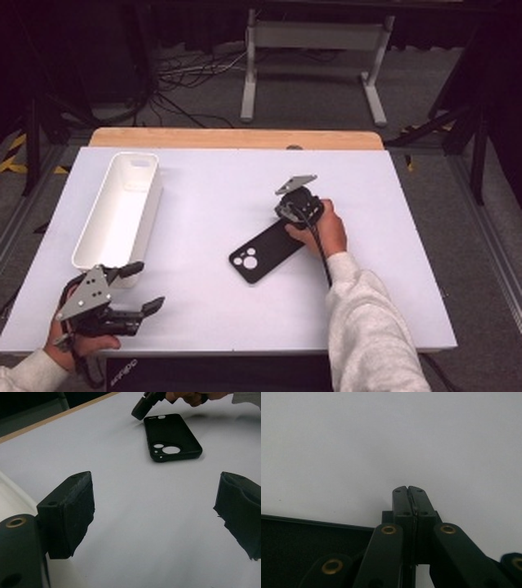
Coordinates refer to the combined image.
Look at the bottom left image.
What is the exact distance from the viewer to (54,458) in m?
0.315

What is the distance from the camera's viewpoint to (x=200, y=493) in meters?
0.206

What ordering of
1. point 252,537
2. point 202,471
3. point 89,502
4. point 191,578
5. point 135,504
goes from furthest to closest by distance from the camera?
point 202,471 > point 135,504 > point 191,578 > point 89,502 > point 252,537

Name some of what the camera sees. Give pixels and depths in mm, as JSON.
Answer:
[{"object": "phone", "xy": [170, 437], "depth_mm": 313}]

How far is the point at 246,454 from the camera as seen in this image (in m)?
0.252

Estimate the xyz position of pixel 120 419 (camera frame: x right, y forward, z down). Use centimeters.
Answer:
(-2.3, 41.4, -16.4)

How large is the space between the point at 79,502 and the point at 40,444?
0.330 m

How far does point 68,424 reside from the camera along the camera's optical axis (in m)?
0.425

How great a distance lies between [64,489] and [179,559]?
0.385 ft

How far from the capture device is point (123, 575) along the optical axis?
0.150 m

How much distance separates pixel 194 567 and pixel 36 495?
21.2 cm

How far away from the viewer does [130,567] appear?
154 mm

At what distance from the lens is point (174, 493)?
21.2 centimetres

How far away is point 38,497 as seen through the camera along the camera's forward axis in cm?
24.1

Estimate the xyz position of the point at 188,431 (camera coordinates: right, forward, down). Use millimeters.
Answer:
(106, 313, -106)

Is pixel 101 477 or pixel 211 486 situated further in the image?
pixel 101 477

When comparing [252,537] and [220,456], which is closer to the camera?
[252,537]

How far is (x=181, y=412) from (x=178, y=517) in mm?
310
